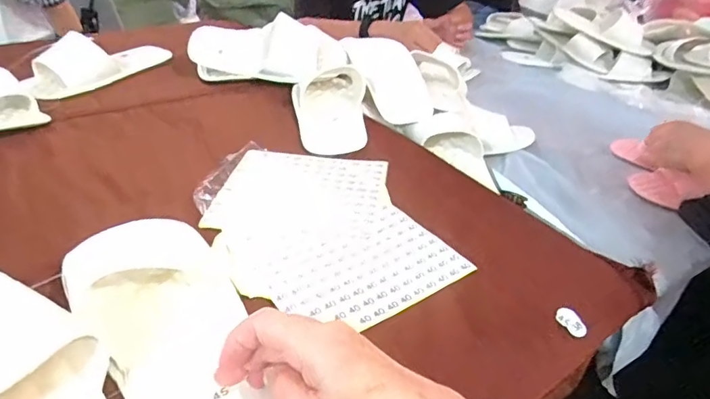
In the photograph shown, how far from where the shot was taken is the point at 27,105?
656 mm

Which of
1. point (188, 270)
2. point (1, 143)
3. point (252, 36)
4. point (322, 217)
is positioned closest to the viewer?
point (188, 270)

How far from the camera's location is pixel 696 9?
179.6 centimetres

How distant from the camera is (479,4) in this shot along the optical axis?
184.9 centimetres

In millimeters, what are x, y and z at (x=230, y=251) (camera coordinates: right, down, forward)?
(-111, 46, 447)

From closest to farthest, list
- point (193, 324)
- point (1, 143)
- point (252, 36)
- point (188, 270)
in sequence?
point (193, 324), point (188, 270), point (1, 143), point (252, 36)

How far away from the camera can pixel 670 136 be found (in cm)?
73.4

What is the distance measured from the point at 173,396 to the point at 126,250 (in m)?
0.147

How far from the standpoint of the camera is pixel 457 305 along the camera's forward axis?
420 mm

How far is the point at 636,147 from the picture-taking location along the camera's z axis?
2.861 ft

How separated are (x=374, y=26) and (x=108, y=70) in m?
0.655

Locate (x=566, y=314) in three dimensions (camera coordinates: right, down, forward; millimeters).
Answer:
(171, 93, 408)

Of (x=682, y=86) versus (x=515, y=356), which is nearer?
(x=515, y=356)

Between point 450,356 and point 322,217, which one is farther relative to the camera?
point 322,217

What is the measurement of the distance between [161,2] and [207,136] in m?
1.791

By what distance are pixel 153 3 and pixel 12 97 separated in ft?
5.414

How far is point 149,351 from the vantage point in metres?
0.354

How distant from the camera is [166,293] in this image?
1.303 ft

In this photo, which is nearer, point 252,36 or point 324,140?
point 324,140

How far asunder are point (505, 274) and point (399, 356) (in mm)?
139

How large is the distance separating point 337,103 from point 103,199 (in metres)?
0.346

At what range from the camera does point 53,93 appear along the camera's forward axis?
70.1 centimetres

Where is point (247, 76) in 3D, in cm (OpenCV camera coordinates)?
(-16.4, -18.8, 77.2)
